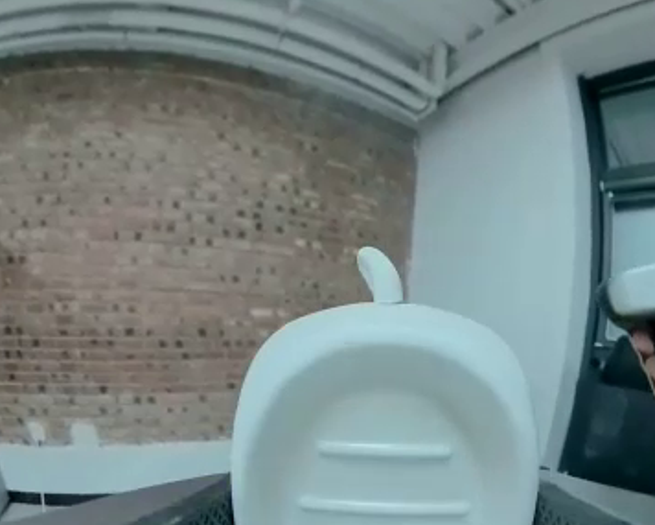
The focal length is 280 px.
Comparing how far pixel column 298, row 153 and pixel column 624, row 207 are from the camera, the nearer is pixel column 624, row 207.
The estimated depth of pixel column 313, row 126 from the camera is 5.7ft.
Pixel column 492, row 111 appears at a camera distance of 4.7ft.
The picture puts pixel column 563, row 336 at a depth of 2.8ft.
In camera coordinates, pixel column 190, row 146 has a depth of 4.8ft.
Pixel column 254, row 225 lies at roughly 5.1ft from the camera.
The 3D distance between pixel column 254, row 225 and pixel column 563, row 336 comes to 5.2ft.
